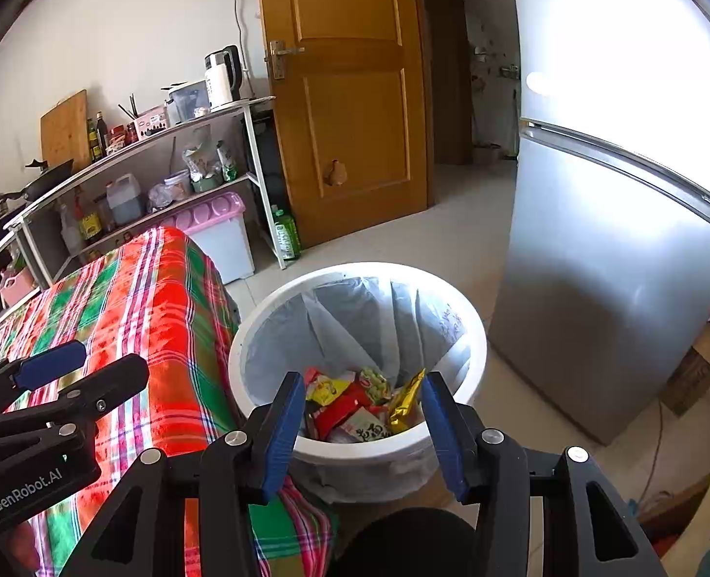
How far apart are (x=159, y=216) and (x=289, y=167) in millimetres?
645

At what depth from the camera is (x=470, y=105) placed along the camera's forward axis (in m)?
2.350

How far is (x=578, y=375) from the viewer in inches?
20.04

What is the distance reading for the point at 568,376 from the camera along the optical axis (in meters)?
0.537

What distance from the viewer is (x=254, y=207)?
1457 millimetres

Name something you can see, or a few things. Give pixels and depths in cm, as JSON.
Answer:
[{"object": "bin", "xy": [475, 319], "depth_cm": 26.3}, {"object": "wrappers", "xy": [358, 407], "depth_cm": 32.3}]

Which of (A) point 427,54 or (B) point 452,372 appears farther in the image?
(A) point 427,54

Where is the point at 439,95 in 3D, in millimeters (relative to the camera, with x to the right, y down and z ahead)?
(729, -1712, 2175)

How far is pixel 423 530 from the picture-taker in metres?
0.200

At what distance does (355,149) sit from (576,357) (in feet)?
3.920

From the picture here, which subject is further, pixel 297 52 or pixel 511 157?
pixel 511 157

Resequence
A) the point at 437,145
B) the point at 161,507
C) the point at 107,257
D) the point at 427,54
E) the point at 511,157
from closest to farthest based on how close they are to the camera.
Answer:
1. the point at 161,507
2. the point at 107,257
3. the point at 427,54
4. the point at 437,145
5. the point at 511,157

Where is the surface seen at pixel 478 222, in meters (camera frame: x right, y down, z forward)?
(0.668, -0.367, 1.518)

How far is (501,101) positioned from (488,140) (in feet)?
1.798

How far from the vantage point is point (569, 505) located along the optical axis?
4.2cm

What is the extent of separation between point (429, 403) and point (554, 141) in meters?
0.553

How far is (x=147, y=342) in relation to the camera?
220 mm

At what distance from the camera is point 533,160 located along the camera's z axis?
0.466m
